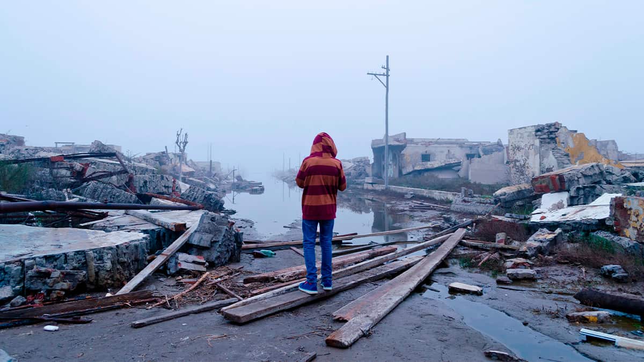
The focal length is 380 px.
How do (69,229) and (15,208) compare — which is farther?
(69,229)

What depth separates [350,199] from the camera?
2366cm

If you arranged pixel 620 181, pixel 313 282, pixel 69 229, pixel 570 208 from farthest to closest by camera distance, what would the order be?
pixel 620 181 > pixel 570 208 > pixel 69 229 > pixel 313 282

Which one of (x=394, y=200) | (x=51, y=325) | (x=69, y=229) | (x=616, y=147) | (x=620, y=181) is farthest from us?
(x=616, y=147)

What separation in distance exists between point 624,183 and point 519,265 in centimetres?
655

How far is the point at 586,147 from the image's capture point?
1523cm

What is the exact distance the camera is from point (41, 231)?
4691 millimetres

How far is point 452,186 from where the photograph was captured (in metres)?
21.5

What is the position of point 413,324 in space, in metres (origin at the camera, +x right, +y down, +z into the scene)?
(0.82, 1.29, 3.42)

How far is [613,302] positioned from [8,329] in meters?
5.43

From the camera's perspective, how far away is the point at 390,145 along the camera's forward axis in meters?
33.7

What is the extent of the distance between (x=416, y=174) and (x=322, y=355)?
3048 centimetres

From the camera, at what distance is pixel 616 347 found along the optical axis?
300cm

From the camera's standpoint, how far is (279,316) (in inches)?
135

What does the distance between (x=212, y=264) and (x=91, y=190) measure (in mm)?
7573

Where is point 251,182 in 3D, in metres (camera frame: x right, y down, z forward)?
(-7.41, 0.17, 40.00)

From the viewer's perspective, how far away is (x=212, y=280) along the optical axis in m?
4.60

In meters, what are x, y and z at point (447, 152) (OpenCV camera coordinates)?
(10.59, -2.40, 32.19)

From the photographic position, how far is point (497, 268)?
588 cm

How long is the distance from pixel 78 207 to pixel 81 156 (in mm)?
7301

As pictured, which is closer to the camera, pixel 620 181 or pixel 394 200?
pixel 620 181

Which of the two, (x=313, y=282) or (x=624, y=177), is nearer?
(x=313, y=282)

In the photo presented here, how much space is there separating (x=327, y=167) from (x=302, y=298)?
1385 mm
